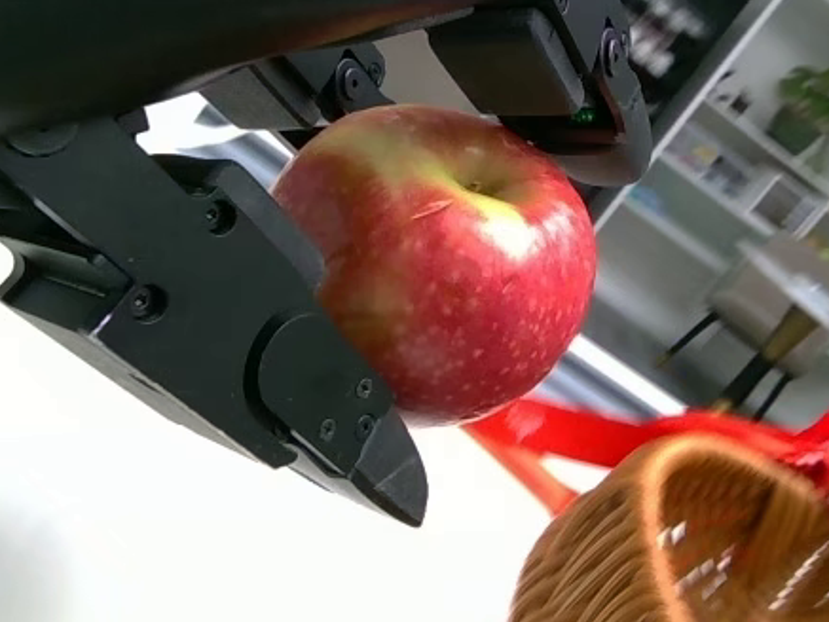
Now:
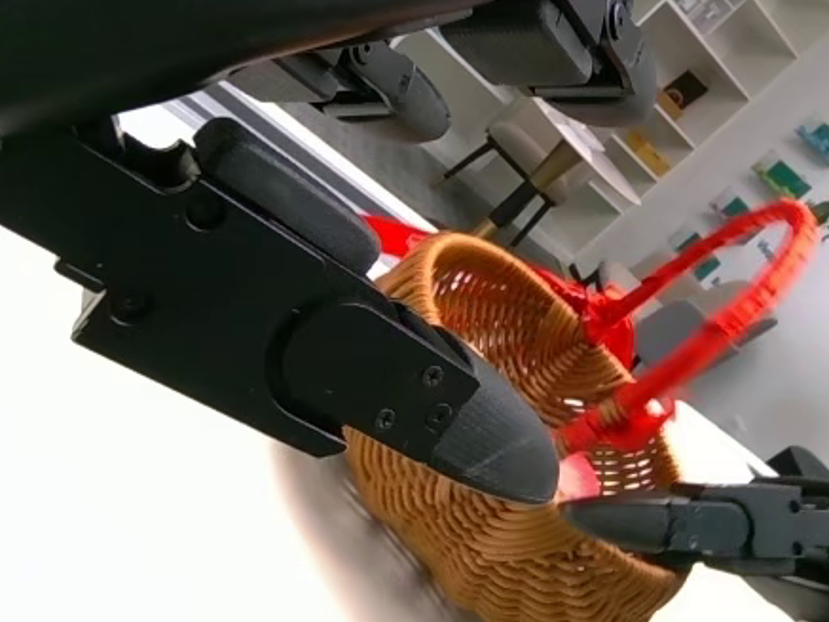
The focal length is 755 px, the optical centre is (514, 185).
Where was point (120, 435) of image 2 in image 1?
out of view
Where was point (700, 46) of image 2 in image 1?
out of view
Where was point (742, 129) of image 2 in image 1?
out of view
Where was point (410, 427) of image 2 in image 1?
on the gripper
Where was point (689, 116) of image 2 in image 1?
out of view
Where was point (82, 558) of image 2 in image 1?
out of view
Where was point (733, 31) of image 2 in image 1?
out of view
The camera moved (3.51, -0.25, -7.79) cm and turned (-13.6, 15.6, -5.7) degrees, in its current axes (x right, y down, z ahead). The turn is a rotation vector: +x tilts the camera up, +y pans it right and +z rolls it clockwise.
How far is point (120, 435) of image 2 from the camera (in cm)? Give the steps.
Same point in image 1: out of view, so can't triangulate
Estimated depth ≈ 26.7 cm
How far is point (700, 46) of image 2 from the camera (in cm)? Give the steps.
Same point in image 1: out of view, so can't triangulate
Estimated depth ≈ 436.2 cm
